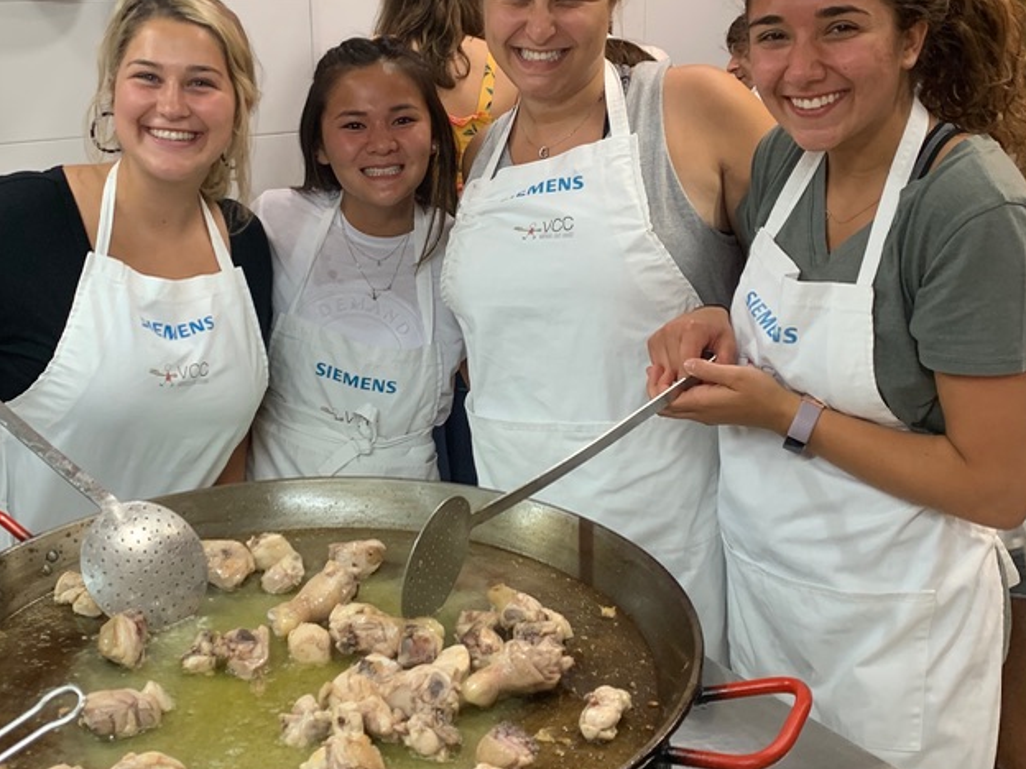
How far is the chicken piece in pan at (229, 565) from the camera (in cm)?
154.7
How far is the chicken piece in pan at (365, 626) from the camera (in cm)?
139.3
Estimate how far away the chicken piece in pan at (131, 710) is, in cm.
123.8
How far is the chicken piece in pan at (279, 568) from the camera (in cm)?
154.9
